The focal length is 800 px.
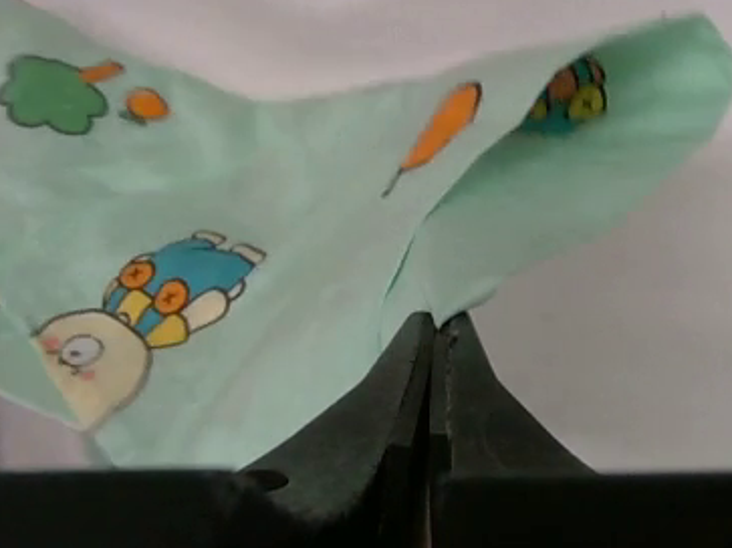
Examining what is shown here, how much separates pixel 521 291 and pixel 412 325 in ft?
1.061

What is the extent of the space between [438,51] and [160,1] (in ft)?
0.792

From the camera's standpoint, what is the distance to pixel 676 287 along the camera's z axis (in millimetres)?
387

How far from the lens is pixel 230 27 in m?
0.542

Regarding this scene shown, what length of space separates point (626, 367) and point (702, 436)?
5.1 centimetres

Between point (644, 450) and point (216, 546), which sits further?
point (644, 450)

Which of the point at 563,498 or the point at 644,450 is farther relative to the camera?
the point at 644,450

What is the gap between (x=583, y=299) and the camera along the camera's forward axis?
0.420 metres

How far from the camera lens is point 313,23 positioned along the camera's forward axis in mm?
496

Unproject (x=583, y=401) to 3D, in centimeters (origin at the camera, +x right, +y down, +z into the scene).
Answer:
(12.0, 7.0, 43.2)

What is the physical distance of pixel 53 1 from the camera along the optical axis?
0.658 m

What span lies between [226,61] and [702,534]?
0.552 meters

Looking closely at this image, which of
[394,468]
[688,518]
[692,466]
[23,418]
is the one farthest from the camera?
[23,418]

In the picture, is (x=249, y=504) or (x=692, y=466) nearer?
(x=249, y=504)

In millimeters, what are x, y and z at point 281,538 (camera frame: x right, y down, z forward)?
(-4, 14, 43)

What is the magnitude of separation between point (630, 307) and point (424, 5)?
20.5cm

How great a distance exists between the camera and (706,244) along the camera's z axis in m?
0.374

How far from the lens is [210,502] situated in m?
0.035

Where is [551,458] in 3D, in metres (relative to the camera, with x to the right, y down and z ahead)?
(0.019, 0.019, 0.080)

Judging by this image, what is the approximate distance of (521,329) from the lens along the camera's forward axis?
448 millimetres

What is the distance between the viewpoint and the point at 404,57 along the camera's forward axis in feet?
1.508

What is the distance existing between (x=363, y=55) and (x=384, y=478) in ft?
1.410

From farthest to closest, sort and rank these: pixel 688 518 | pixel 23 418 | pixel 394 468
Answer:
pixel 23 418, pixel 394 468, pixel 688 518
